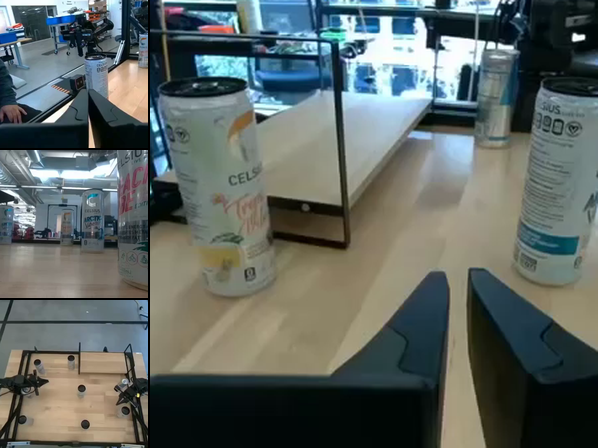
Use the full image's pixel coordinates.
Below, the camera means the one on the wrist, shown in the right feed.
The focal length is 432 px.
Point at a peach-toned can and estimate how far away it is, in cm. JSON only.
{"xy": [225, 189], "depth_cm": 28.3}
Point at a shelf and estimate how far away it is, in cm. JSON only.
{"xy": [338, 136], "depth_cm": 34.1}
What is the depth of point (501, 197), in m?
0.491
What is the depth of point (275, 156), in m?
0.461
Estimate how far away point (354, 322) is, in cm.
30.7
